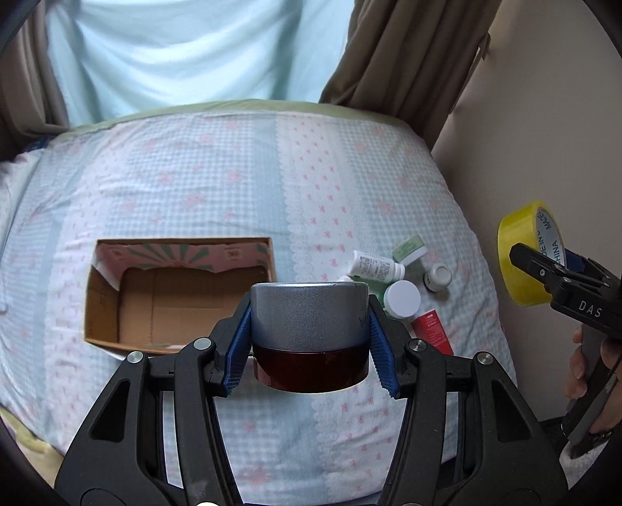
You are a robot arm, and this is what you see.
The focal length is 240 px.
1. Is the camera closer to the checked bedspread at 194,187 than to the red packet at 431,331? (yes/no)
No
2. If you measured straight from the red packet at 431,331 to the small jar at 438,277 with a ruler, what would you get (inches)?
4.5in
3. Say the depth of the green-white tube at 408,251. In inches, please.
17.2in
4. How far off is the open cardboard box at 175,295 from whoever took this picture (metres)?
0.366m
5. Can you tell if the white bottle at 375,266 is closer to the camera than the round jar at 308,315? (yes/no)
No
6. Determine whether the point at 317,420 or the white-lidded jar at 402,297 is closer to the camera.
The point at 317,420
